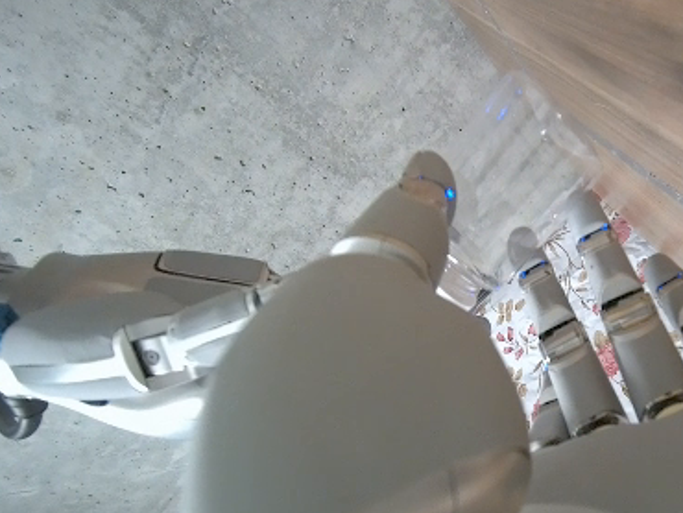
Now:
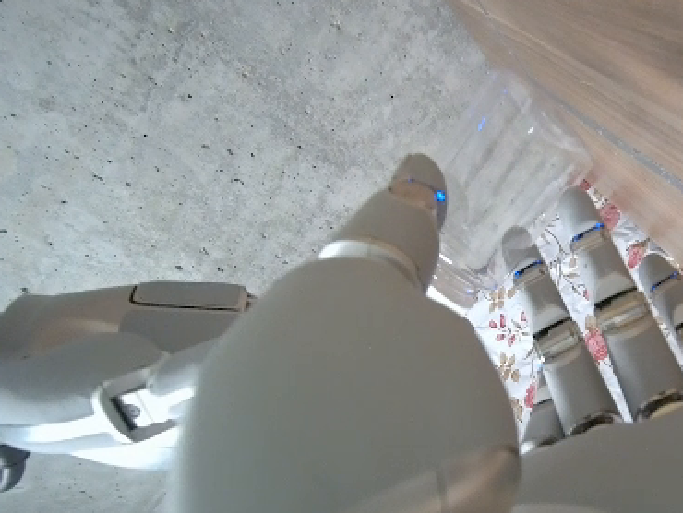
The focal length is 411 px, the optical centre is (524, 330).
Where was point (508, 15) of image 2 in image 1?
[523, 35]
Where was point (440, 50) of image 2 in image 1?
[452, 64]
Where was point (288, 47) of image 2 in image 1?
[302, 60]
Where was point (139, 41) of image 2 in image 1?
[155, 55]
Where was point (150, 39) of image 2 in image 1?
[166, 53]
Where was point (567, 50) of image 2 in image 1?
[583, 74]
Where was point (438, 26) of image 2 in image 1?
[450, 40]
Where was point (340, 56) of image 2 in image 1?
[353, 69]
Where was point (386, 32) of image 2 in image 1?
[399, 46]
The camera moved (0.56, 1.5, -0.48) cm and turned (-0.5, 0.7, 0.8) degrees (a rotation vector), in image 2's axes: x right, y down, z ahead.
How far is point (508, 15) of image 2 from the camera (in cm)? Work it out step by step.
Match in image 1: (523, 35)
Lens distortion: small, but non-square pixels can throw off triangulation
Depth by eye ≈ 37.3 cm
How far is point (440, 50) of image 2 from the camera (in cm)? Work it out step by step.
Match in image 1: (452, 64)
Lens distortion: small, but non-square pixels can throw off triangulation
Depth by eye ≈ 65.3 cm
